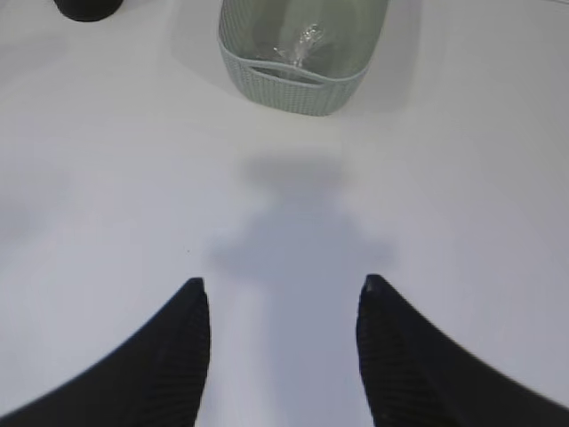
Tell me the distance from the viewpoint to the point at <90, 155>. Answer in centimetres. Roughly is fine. 45
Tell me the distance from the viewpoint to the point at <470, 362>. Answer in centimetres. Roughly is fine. 8
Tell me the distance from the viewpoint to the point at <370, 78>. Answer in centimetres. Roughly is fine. 50
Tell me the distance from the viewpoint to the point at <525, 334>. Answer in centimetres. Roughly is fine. 41
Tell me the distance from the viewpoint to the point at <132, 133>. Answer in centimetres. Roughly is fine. 46
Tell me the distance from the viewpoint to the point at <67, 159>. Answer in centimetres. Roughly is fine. 45
